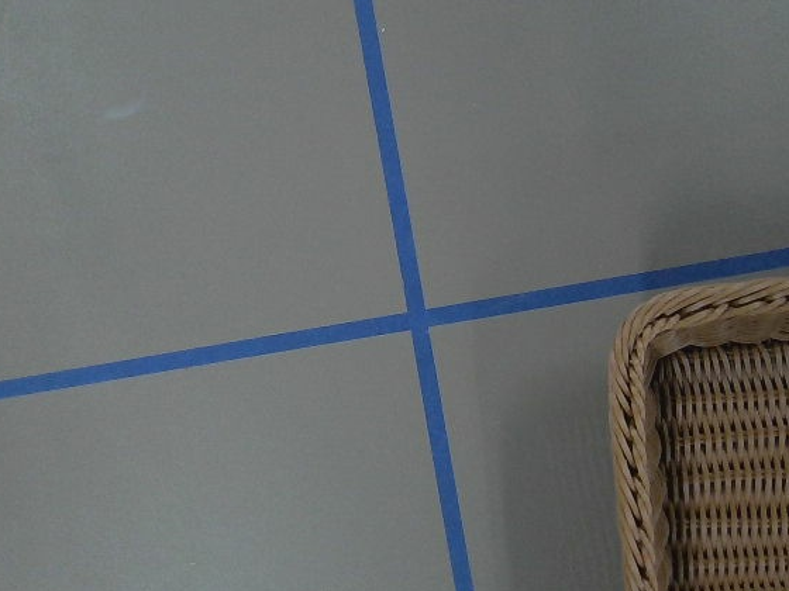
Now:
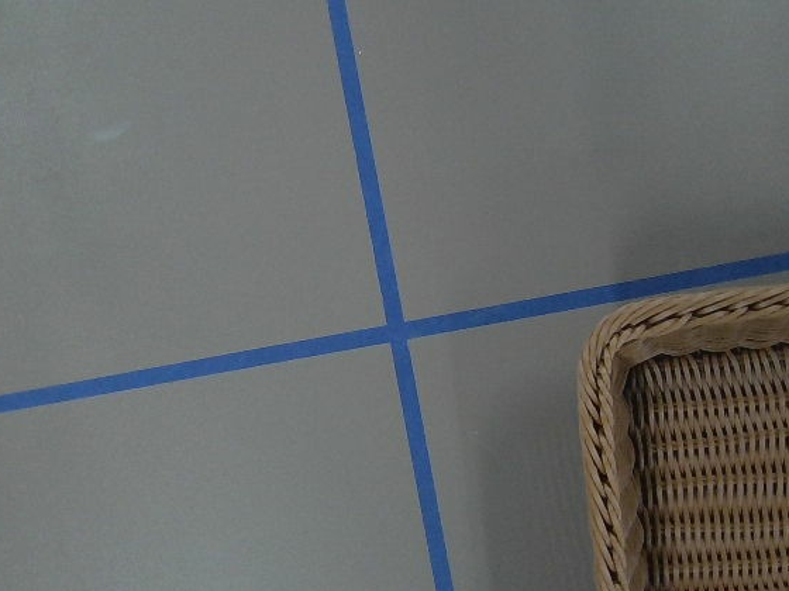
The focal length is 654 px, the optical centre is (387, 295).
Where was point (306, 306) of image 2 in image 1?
[324, 291]
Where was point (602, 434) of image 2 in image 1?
[633, 426]
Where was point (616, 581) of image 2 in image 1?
[644, 577]
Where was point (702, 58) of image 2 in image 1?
[737, 41]
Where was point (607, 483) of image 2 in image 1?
[637, 476]
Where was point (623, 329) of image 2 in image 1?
[657, 320]
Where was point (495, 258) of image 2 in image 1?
[519, 244]
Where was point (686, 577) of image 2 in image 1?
[712, 573]
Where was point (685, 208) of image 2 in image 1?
[716, 196]
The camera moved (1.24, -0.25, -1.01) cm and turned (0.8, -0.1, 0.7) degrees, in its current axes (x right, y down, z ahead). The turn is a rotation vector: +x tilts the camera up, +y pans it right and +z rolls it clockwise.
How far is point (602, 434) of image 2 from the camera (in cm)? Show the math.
Match in image 1: (633, 426)
Lens distortion: small
Without the rotation = (633, 426) rotated by (-0.8, 0.1, -0.7) degrees = (637, 433)
Parallax in x = 637 - 602 = 35 px
Pixels from centre = 637 - 387 = 250 px
Depth = (focal length * move right - pixels from centre * move ahead) / parallax = (654 * 1.24 - 250 * (-1.01)) / 35 = (810.96 - (-252.5)) / 35 = 1063.46 / 35 = 30.4 cm
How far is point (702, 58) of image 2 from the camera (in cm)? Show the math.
Match in image 1: (737, 41)
Lens distortion: small
Without the rotation = (737, 41) rotated by (-0.8, 0.1, -0.7) degrees = (734, 47)
Parallax in x = 734 - 702 = 32 px
Pixels from centre = 734 - 387 = 347 px
Depth = (focal length * move right - pixels from centre * move ahead) / parallax = (654 * 1.24 - 347 * (-1.01)) / 32 = (810.96 - (-350.47)) / 32 = 1161.43 / 32 = 36.3 cm
